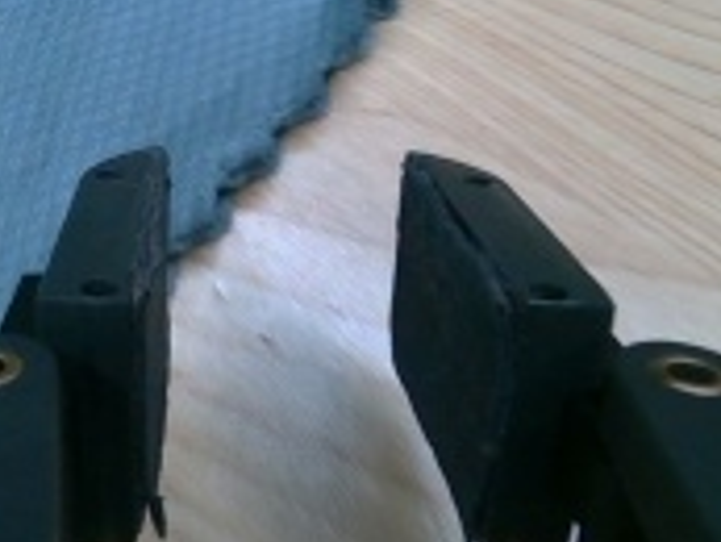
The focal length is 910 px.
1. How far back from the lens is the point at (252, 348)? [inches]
5
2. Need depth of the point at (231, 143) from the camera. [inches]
5
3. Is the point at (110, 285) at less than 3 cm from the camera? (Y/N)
N
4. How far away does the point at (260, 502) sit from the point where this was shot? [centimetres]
12
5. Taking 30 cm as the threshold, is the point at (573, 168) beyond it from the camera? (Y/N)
N
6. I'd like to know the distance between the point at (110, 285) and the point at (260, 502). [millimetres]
52
